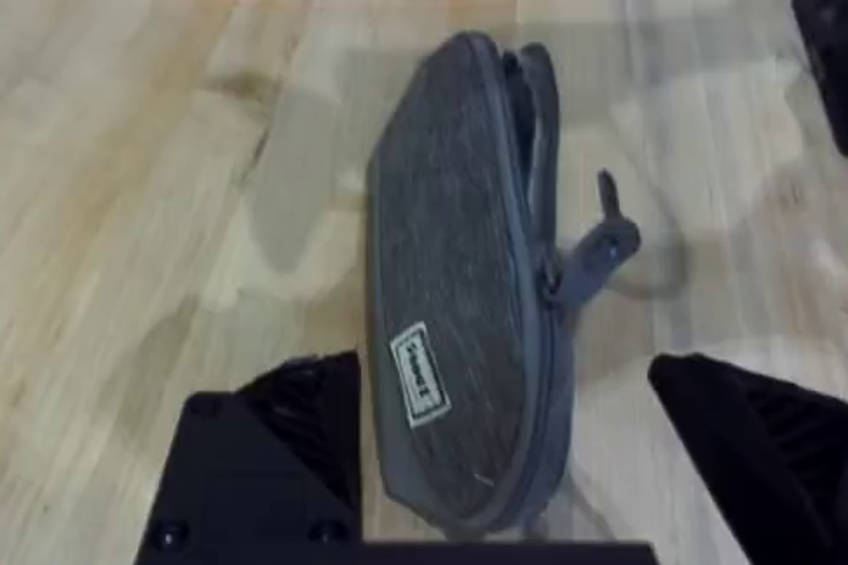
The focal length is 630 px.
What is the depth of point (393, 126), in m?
0.329
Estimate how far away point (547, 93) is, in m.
0.270
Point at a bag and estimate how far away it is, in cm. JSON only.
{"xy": [478, 297], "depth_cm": 22.3}
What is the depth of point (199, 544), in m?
0.103
